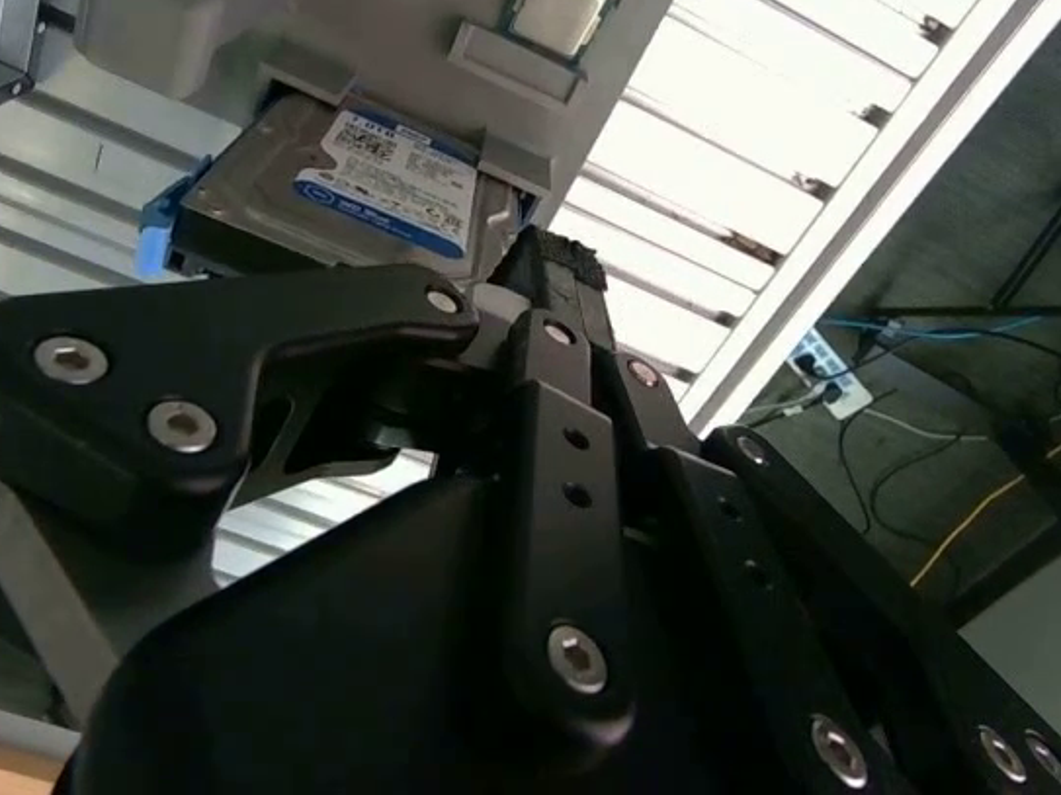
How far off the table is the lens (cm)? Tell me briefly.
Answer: The lens's height over the table is 35.0 centimetres.
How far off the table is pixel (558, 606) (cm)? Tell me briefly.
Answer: Pixel (558, 606) is 30.5 centimetres above the table.
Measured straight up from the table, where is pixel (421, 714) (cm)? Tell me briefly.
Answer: Relative to the table, the height of pixel (421, 714) is 31.5 centimetres.
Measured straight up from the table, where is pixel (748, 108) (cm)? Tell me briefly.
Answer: Pixel (748, 108) is 0.0 centimetres above the table.
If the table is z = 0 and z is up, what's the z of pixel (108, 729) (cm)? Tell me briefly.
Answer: Pixel (108, 729) is 32.2 centimetres above the table.
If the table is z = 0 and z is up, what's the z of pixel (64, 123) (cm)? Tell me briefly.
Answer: Measured up from the table, pixel (64, 123) is at 0.0 centimetres.
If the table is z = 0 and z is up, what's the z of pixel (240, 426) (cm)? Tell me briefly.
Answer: Relative to the table, the height of pixel (240, 426) is 29.2 centimetres.
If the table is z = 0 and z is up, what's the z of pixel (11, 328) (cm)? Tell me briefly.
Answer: Pixel (11, 328) is 29.0 centimetres above the table.
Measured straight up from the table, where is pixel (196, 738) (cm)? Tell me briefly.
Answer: Relative to the table, the height of pixel (196, 738) is 32.2 centimetres.
